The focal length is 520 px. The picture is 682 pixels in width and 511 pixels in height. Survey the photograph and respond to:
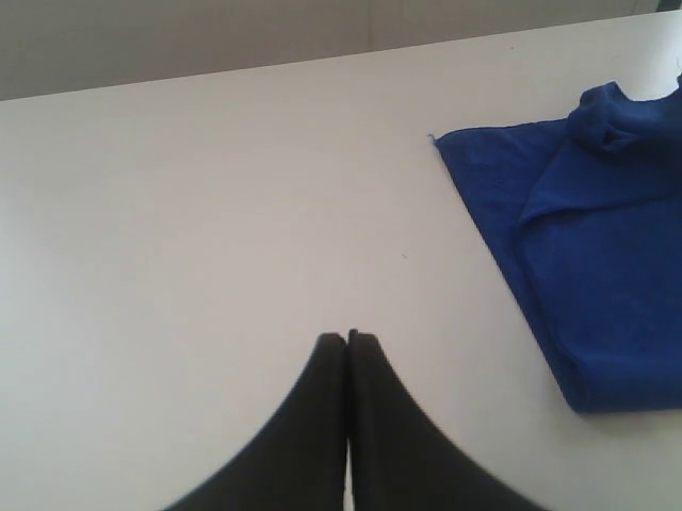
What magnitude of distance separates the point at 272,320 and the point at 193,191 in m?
0.173

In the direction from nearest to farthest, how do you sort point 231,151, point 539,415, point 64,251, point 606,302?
point 539,415 → point 606,302 → point 64,251 → point 231,151

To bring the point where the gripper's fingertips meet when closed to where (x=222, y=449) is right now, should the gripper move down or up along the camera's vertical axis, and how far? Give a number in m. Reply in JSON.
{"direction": "down", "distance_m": 0.097}

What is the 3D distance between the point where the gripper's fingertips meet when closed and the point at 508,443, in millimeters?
232

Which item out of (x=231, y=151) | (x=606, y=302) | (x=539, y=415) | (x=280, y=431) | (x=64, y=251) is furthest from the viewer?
(x=231, y=151)

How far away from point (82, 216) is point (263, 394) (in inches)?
9.87

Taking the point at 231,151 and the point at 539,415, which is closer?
the point at 539,415

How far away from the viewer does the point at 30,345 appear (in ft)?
1.211

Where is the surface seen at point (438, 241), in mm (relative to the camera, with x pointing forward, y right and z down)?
(429, 81, 8)

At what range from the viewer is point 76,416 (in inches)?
12.97

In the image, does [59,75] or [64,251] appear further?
[59,75]

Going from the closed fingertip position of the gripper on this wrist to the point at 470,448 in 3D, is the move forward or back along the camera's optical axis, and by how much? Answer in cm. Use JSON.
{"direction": "forward", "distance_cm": 18.7}

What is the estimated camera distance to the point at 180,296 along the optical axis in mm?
396

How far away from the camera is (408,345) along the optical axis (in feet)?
1.177

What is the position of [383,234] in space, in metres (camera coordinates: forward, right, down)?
(0.436, 0.036, 0.002)

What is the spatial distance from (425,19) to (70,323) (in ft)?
2.813

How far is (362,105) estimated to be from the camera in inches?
22.89

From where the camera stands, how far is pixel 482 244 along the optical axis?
1.392ft

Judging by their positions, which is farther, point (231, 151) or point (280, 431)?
point (231, 151)

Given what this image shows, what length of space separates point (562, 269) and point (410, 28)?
741 millimetres

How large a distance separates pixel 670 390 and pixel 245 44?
828 mm

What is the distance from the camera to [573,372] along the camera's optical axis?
338mm

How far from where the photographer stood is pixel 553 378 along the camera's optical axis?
33.8 centimetres

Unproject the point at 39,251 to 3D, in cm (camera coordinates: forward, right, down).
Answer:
(43.6, -24.7, 1.6)

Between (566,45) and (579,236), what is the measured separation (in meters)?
0.349

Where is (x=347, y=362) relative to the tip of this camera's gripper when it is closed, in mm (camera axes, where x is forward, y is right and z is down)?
(-20, 0, -7)

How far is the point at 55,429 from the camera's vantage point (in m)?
0.324
